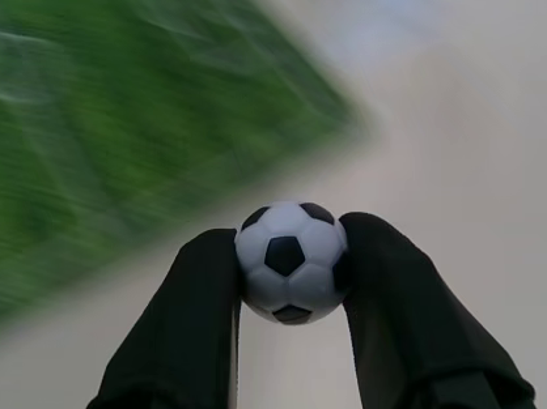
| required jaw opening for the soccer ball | 2 cm. |
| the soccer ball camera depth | 8 cm. |
